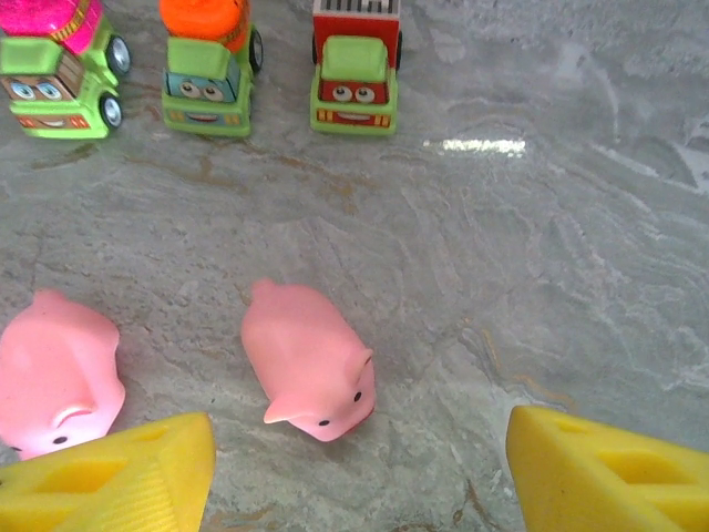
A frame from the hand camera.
(1) Suppose a half-photo thumbnail must include the toy trucks. Which half, right or left, should it show?
Solution: left
(2) Reading the photo as a north-up map, which of the toy trucks or the pink pig would you reach first when walking in from its southern edge?
Solution: the pink pig
(3) If someone blew on the toy trucks from the side facing the middle of the photo, which way would it drift in the image, right or left?
Solution: left
